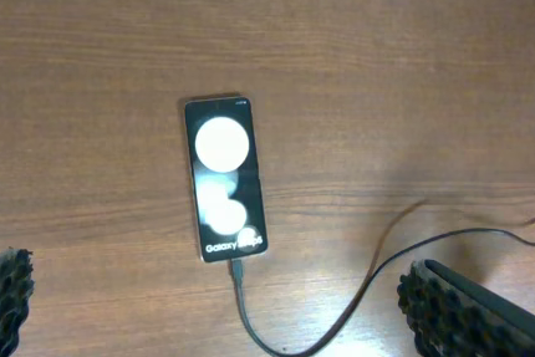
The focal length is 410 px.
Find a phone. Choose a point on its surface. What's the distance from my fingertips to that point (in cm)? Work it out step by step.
Where the fingertips would meet: at (221, 278), depth ≈ 9.5 cm
Phone: at (220, 138), depth ≈ 42.0 cm
Ahead = object depth − fingertip depth = 42.0 − 9.5 = 32.5 cm
Right of the fingertips ≈ -0.4 cm
Down from the fingertips ≈ -3.0 cm
Total distance = √(ahead² + right² + down²) = √(32.5² + (-0.4)² + (-3.0)²) = 32.6 cm
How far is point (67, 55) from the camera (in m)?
0.399
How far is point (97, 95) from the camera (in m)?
0.402
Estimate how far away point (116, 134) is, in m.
0.403
